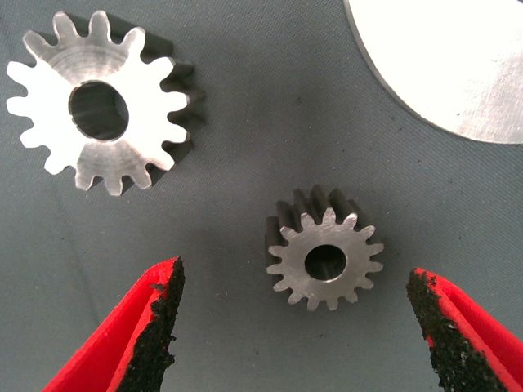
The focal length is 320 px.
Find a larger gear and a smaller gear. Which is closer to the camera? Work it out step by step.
Larger gear: at (98, 110), depth ≈ 9.6 cm
Smaller gear: at (326, 260), depth ≈ 12.5 cm
Comparison: 9.6 < 12.5
Closer to the camera: larger gear
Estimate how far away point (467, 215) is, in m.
0.14
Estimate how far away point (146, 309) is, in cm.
7.4
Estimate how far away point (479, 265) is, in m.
0.15
